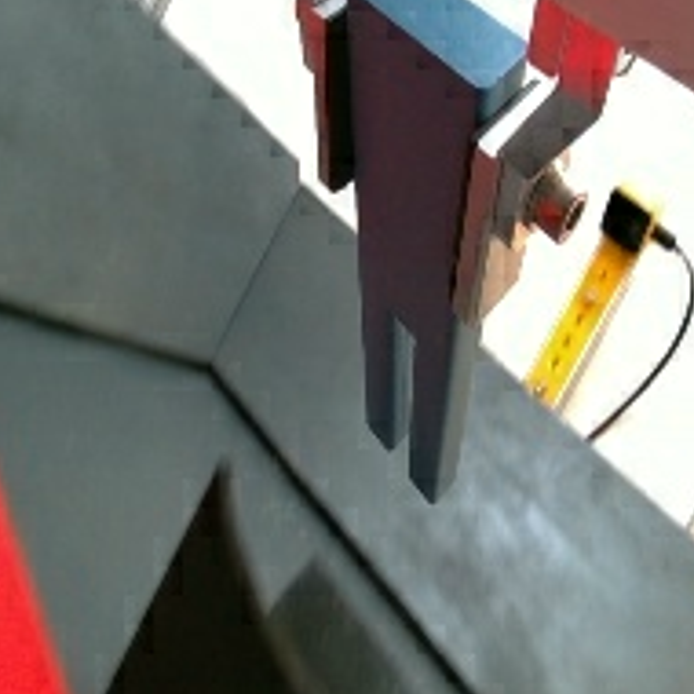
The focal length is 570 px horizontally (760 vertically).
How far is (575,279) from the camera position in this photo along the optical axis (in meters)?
0.60

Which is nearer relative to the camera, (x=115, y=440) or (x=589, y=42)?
(x=589, y=42)

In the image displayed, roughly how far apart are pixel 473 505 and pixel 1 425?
30.5 cm

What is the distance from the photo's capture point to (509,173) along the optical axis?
10.2 centimetres

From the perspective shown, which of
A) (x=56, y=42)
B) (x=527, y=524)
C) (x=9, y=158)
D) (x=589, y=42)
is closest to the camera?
(x=589, y=42)

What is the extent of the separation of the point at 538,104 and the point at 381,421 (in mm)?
129

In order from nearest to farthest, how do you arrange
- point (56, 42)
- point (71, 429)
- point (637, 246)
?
point (71, 429), point (56, 42), point (637, 246)

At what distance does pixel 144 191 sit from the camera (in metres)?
0.44

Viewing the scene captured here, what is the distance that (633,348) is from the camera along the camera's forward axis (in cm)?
55.9

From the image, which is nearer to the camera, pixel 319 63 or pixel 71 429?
pixel 319 63

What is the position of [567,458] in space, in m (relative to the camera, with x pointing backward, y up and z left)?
(-0.459, -0.068, -0.181)

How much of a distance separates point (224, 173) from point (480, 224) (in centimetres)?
44.3

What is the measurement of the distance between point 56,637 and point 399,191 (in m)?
0.17

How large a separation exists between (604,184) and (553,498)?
29.4 centimetres

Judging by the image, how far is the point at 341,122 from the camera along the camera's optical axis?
0.463ft

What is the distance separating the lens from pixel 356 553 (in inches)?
16.01

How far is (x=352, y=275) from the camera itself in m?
0.56

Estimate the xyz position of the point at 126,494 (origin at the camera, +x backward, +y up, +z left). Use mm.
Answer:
(-292, -55, 110)

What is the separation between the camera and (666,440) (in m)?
0.53

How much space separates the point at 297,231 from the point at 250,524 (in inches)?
11.51

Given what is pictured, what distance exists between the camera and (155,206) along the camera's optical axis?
446mm

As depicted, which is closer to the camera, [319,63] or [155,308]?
[319,63]

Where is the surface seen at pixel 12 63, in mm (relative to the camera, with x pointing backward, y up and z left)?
(-354, 130, 203)
